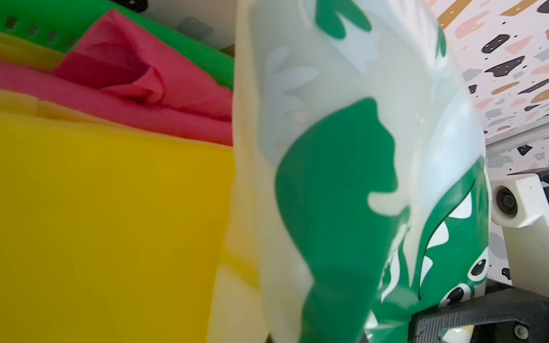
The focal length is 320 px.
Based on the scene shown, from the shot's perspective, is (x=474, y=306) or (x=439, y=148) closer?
(x=439, y=148)

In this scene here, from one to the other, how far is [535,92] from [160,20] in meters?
0.497

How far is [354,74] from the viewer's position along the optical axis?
0.230 feet

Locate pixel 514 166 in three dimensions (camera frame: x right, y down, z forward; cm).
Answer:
(46.8, -0.9, 56.6)

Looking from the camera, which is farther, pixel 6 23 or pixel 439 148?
pixel 6 23

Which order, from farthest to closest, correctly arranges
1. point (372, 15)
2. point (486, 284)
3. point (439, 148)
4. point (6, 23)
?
point (486, 284) > point (6, 23) > point (439, 148) > point (372, 15)

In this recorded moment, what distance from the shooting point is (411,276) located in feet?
0.471

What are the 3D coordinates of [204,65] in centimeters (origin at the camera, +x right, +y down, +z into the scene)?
(-4.1, -6.1, 19.8)

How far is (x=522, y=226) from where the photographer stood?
0.584ft

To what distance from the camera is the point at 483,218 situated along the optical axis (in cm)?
14.6

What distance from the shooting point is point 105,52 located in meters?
0.158

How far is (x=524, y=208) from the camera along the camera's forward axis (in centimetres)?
17.4

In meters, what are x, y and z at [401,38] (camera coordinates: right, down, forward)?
(0.034, -0.033, 0.079)

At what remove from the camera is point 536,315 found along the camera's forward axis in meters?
0.157

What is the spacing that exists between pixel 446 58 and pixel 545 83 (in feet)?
1.450

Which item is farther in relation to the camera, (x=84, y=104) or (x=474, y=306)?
(x=474, y=306)

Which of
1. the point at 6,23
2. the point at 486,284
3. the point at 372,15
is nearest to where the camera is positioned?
the point at 372,15

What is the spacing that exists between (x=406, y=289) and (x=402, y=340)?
1.21 inches

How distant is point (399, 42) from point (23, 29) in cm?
16.1

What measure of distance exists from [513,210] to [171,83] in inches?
8.23

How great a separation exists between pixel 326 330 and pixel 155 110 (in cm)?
13.2

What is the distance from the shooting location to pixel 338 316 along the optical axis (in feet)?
0.208

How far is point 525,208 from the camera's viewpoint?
0.173 metres
